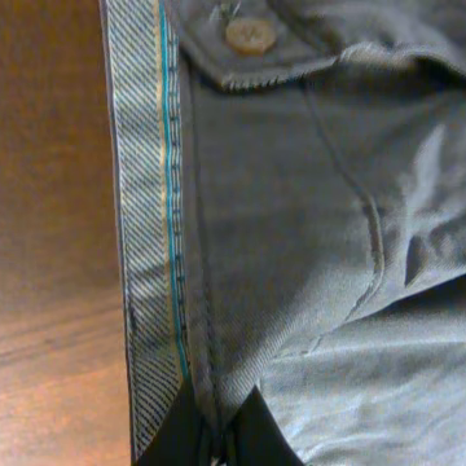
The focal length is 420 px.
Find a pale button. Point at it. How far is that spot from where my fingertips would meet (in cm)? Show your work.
Where the fingertips would meet: pixel (218, 382), depth ~ 9.5 cm
Pale button: pixel (249, 34), depth ~ 17.3 cm
Ahead = object depth - fingertip depth = 17.3 - 9.5 = 7.8 cm
Right of the fingertips ~ 1.2 cm
Down from the fingertips ~ -11.6 cm
Distance = sqrt(ahead**2 + right**2 + down**2) = sqrt(7.8**2 + 1.2**2 + (-11.6)**2) = 14.0 cm
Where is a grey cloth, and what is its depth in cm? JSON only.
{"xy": [392, 185], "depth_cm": 18.7}
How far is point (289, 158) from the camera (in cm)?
17.9
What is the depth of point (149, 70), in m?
0.156
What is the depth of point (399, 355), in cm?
21.8
